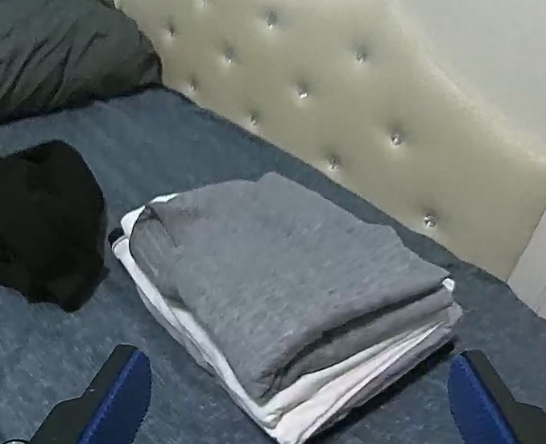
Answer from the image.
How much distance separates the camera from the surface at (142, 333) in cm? 57.5
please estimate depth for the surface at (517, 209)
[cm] 65.4
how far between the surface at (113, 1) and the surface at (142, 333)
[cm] 95.1
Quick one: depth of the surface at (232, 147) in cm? 93.9
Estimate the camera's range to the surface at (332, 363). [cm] 43.7
